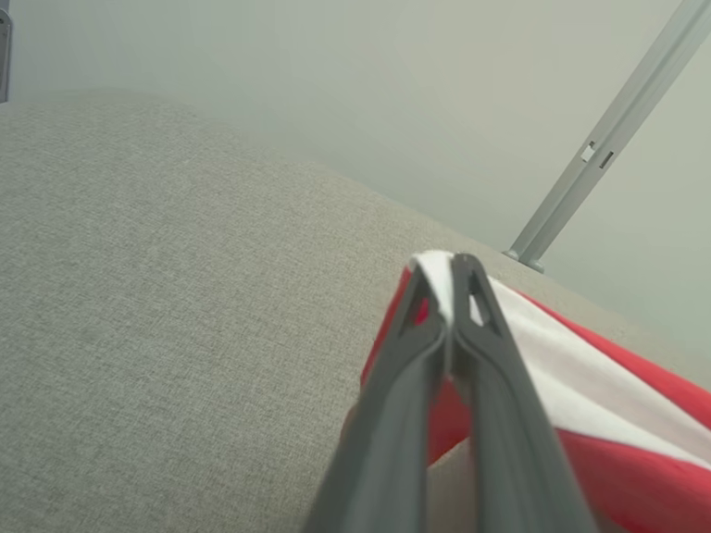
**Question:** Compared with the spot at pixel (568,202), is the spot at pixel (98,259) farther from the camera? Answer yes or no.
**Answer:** No.

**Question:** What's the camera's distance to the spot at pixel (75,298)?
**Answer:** Roughly 25.5 cm from the viewpoint.

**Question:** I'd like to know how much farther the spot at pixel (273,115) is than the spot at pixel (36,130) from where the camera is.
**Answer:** I'd say 42.2 cm.

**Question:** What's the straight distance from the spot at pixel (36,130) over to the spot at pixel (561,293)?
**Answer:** roughly 50.3 cm

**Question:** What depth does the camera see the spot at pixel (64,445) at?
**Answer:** That's 20.5 cm.

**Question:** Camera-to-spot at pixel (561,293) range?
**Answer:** It's roughly 49.2 cm from the lens.

